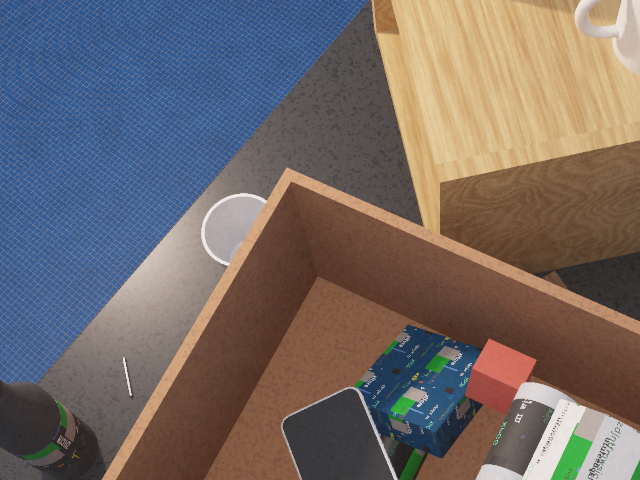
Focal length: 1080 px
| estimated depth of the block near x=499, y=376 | 88.3 centimetres |
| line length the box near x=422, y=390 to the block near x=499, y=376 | 7.7 centimetres |
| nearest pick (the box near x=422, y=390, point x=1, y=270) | the box near x=422, y=390 |
